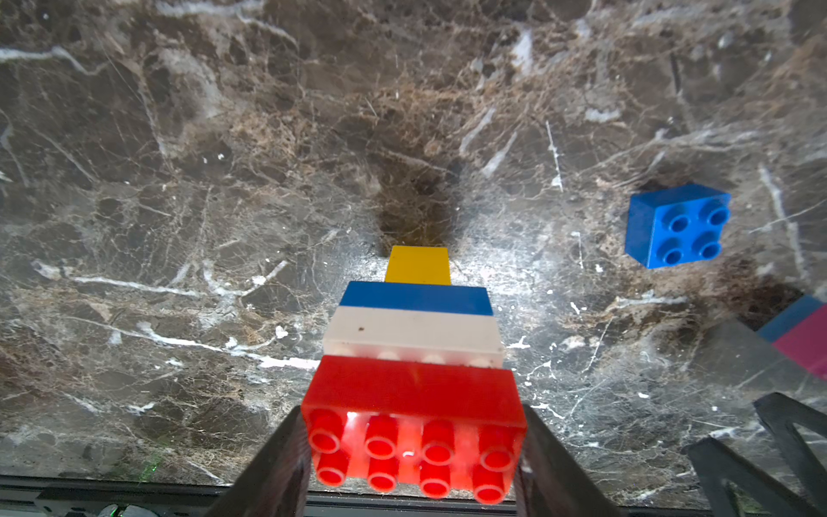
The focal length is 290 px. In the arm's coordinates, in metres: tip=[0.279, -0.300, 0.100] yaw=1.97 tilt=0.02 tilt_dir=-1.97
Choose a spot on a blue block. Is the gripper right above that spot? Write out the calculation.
Blue block: at (679, 218)
Where the gripper would land: (410, 424)
Gap right in the image ≈ 0.124 m
Gap up in the image ≈ 0.043 m
Image right, in the arm's axes = (cos(yaw), sin(yaw)) = (cos(1.97), sin(1.97)) = (-0.389, 0.921)
Image up, in the arm's axes = (-sin(yaw), cos(yaw)) = (-0.921, -0.389)
Move = gap right × image right + gap up × image up = 0.124 × (-0.389, 0.921) + 0.043 × (-0.921, -0.389) = (-0.088, 0.097) m
Target = tip + move = (0.279, -0.300) + (-0.088, 0.097) = (0.191, -0.203) m
Length of the move = √((-0.088)² + 0.097²) = 0.131 m
Lined up (within 0.02 m)? 0.131 ≥ 0.02, so no
